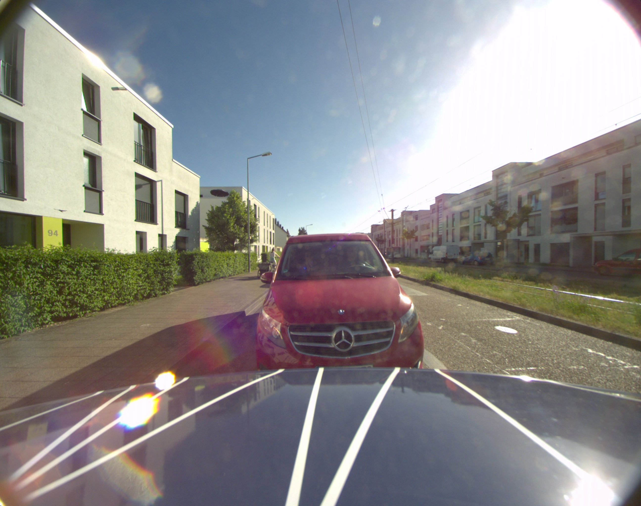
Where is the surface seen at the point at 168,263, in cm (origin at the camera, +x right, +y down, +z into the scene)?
(-518, 29, 758)

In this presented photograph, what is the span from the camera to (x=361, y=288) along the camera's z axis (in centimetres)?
283

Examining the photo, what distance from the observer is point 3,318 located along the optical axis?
3.71 metres

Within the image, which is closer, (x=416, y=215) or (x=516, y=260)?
(x=516, y=260)

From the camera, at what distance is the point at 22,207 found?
6.73 m

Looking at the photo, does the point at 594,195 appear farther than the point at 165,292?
Yes

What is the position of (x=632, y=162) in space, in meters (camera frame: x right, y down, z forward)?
(25.16, -7.48, 18.22)

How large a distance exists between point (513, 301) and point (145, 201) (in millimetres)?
15889

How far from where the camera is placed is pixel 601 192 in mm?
20343

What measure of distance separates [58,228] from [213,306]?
6253 mm

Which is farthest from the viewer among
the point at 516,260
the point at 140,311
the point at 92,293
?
the point at 516,260

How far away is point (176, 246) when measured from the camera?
1423 centimetres

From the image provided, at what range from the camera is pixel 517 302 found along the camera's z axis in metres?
5.80

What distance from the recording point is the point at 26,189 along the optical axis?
6796 mm

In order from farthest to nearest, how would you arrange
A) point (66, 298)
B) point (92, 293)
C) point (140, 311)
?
1. point (140, 311)
2. point (92, 293)
3. point (66, 298)

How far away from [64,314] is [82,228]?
22.0ft

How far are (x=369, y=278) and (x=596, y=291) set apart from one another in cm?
1075

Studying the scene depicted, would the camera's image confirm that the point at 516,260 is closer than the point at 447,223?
Yes

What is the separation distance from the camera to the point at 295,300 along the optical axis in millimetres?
2648

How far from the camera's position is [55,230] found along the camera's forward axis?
755 centimetres

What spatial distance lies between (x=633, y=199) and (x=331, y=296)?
1175 inches

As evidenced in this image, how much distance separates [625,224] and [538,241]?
24.1ft

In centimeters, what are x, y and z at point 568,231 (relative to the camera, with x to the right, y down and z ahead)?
(2516, -240, 2297)
